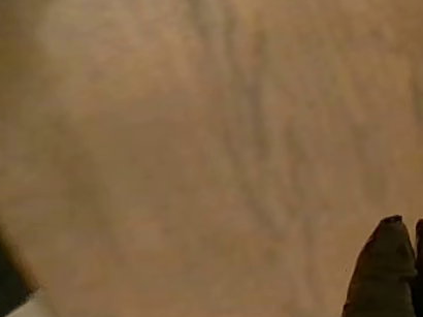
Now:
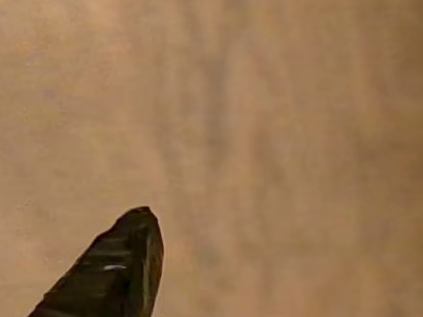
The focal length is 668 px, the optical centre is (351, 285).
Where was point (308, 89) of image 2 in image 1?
[314, 96]
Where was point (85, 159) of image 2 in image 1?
[182, 163]
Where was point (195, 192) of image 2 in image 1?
[252, 175]
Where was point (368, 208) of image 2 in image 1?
[366, 169]
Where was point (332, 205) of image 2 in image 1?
[342, 171]
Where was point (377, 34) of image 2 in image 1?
[350, 54]
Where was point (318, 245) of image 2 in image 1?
[337, 201]
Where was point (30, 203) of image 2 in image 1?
[151, 197]
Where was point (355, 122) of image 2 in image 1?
[347, 112]
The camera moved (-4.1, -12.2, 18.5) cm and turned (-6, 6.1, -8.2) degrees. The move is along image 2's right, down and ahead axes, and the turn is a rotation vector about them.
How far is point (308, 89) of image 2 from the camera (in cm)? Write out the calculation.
Same point in image 1: (314, 96)
Lens distortion: small
Corrected for the turn = (314, 96) rotated by (6, -6.1, 8.2) degrees = (273, 7)
Parallax in y = 7 - 89 = -82 px
Pixels from centre = 7 - 285 = -278 px
Depth = (focal length * move down - pixels from centre * move ahead) / parallax = (668 * (-12.2) - (-278) * 18.5) / (-82) = (-8149.6 - (-5143)) / (-82) = -3006.6 / (-82) = 36.7 cm
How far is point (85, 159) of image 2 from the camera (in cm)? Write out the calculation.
Same point in image 1: (182, 163)
Lens distortion: small
Corrected for the turn = (182, 163) rotated by (6, -6.1, 8.2) degrees = (124, 54)
Parallax in y = 54 - 159 = -105 px
Pixels from centre = 54 - 285 = -231 px
Depth = (focal length * move down - pixels from centre * move ahead) / parallax = (668 * (-12.2) - (-231) * 18.5) / (-105) = (-8149.6 - (-4273.5)) / (-105) = -3876.1 / (-105) = 36.9 cm
